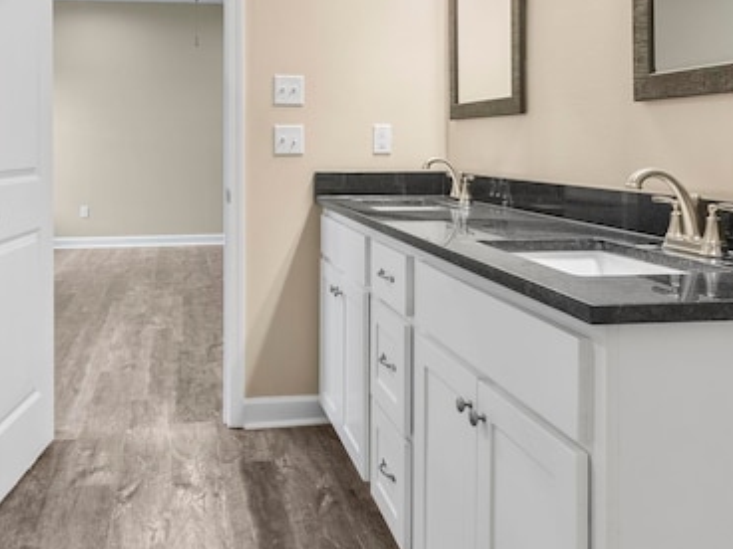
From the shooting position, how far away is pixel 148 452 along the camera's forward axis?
2624 millimetres

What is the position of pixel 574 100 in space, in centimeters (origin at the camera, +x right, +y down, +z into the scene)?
(55, -47, 212)

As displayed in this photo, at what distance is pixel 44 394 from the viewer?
258 cm

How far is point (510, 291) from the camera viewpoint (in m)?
1.25

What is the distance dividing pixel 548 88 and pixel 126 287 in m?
4.03

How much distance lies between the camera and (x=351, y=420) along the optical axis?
239 cm

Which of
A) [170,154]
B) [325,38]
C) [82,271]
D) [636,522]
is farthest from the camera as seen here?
[170,154]

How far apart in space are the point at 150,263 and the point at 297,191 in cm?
411

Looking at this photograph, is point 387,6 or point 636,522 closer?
point 636,522

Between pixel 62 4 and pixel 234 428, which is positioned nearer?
pixel 234 428

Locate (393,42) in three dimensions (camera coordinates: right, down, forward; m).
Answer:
(0.10, -0.87, 2.88)

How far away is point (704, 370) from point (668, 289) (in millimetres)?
128

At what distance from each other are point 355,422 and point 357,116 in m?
1.16

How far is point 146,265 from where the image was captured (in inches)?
257

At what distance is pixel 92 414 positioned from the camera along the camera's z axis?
2966 mm

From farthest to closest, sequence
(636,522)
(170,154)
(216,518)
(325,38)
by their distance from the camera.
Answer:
1. (170,154)
2. (325,38)
3. (216,518)
4. (636,522)

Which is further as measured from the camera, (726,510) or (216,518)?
(216,518)

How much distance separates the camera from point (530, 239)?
173 cm

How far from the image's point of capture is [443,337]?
1566 millimetres

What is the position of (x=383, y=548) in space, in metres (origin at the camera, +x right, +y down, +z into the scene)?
(0.04, 0.70, 2.05)

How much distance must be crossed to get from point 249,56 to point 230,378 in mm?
1181

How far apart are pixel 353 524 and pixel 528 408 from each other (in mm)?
1123

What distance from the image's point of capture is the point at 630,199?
6.03ft
